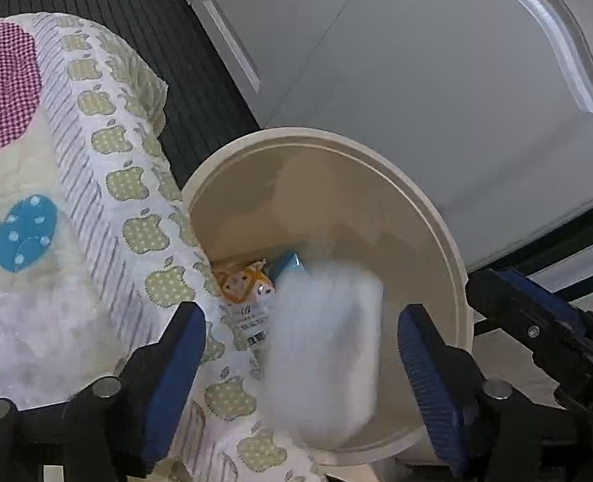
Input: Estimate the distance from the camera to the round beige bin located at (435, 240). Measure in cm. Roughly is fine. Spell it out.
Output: thirty-six centimetres
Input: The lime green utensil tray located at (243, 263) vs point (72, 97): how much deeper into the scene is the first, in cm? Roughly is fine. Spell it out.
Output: not visible
